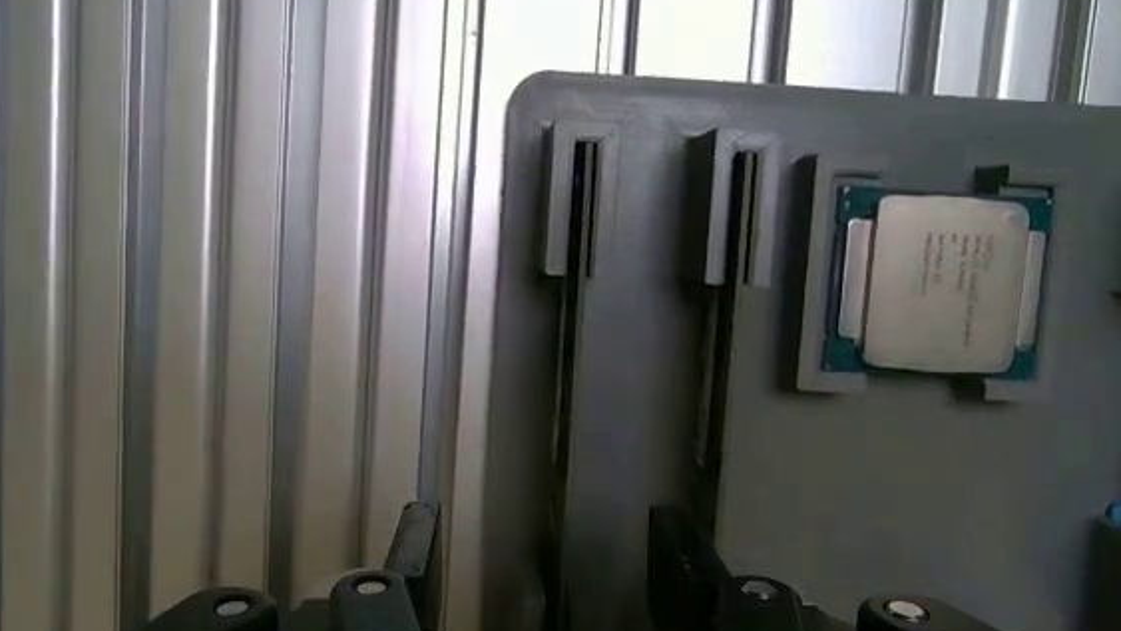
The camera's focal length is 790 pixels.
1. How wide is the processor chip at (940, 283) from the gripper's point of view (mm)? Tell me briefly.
The real width of the processor chip at (940, 283) is roughly 52 millimetres.
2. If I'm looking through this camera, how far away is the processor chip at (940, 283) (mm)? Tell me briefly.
The depth of the processor chip at (940, 283) is 186 millimetres.
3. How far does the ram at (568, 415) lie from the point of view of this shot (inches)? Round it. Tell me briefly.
From where the picture was taken, the ram at (568, 415) is about 8 inches away.
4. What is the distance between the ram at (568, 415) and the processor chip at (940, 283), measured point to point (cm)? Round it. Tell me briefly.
The distance of the ram at (568, 415) from the processor chip at (940, 283) is about 9 centimetres.
